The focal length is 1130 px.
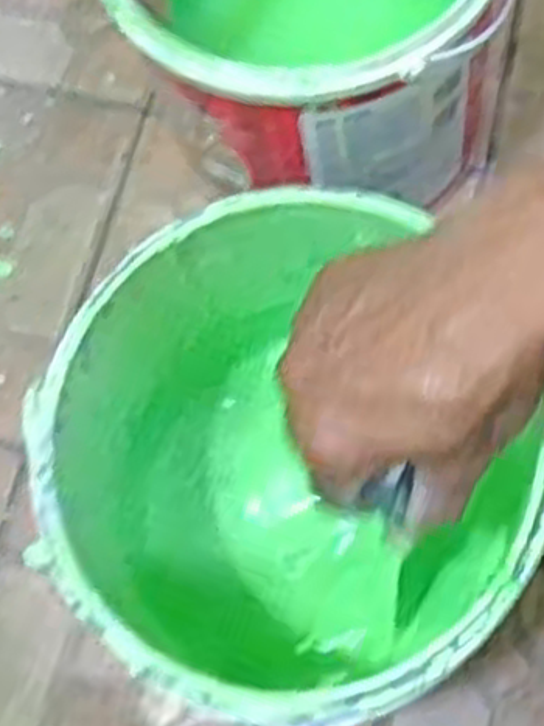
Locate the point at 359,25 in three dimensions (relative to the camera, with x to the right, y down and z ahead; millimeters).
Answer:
(50, -193, 626)

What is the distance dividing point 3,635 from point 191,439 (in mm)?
125

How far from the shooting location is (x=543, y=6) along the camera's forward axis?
25.04 inches

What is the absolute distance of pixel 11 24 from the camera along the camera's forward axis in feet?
2.236

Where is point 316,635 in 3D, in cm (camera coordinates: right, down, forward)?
(2.2, 12.3, 55.2)

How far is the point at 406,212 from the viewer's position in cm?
42.0

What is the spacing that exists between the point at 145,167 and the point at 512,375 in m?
0.376

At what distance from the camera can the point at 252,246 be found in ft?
1.491

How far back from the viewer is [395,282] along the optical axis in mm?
335

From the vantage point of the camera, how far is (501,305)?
31.2 cm

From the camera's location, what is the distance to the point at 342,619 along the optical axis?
55.2 centimetres

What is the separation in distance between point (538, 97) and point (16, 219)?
30.4 cm

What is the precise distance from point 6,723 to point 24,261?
22.9 cm

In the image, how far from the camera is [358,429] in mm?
333

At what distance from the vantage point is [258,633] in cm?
55.1

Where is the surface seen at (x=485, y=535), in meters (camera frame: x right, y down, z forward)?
(0.097, 0.076, 0.521)
